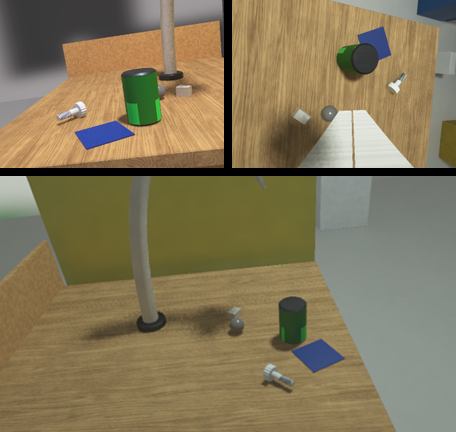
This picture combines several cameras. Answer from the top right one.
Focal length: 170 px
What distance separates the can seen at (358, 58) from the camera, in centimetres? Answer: 39.1 centimetres
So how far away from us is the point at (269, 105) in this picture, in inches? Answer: 17.5 inches
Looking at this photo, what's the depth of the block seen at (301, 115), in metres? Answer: 0.449 metres
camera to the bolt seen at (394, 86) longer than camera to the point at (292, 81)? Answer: Yes
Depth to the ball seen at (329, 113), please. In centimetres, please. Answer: 45.9 centimetres
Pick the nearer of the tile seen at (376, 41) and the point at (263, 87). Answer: The point at (263, 87)
